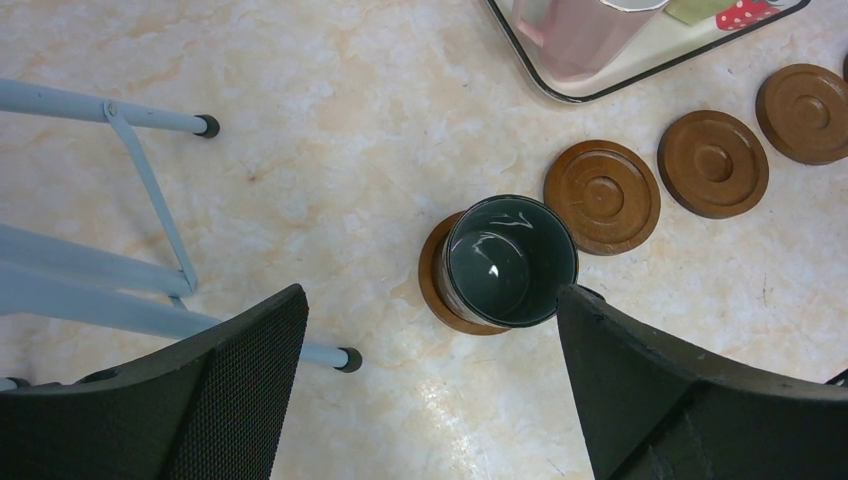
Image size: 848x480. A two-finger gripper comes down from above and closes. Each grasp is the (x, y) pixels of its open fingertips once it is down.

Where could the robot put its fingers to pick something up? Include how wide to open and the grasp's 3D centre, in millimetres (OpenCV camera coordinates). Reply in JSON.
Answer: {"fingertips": [[322, 381], [337, 329]], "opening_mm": 38, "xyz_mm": [-74, 84, 316]}

